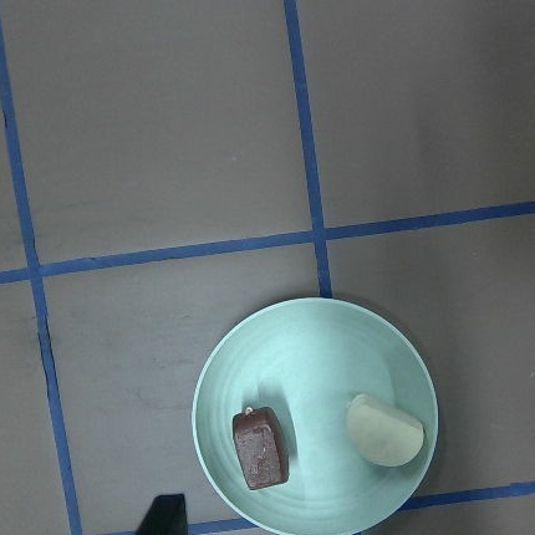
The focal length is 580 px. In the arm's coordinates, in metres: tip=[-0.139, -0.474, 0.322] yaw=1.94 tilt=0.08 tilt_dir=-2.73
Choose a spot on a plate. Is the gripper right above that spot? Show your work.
Plate: pixel (301, 357)
Spot straight below the gripper: (334, 356)
Offset right in the picture ≈ -0.028 m
Offset up in the picture ≈ -0.001 m
Picture right, in the arm's axes = (cos(yaw), sin(yaw)) = (cos(1.94), sin(1.94)) = (-0.361, 0.933)
Picture up, in the arm's axes = (-sin(yaw), cos(yaw)) = (-0.933, -0.361)
Move = offset right * picture right + offset up * picture up = -0.028 * (-0.361, 0.933) + (-0.001) * (-0.933, -0.361) = (0.011, -0.026) m
Target = tip + move = (-0.139, -0.474) + (0.011, -0.026) = (-0.128, -0.500) m
Length of the move = sqrt(0.011^2 + (-0.026)^2) = 0.028 m
Lined up (within 0.02 m)? 0.028 >= 0.02, so no
